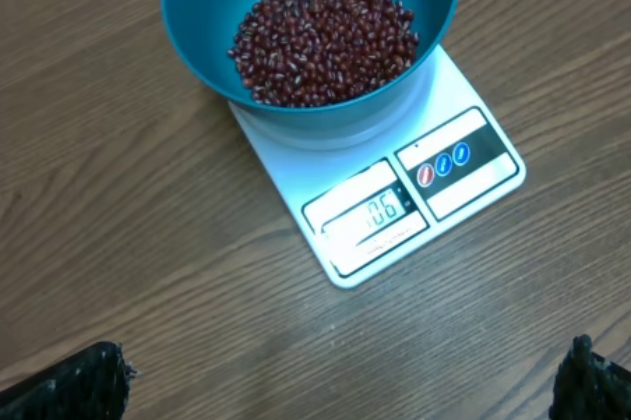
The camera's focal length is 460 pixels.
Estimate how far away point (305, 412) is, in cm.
29.2
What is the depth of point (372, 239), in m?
0.301
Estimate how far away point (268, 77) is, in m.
0.299
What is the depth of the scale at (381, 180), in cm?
32.1
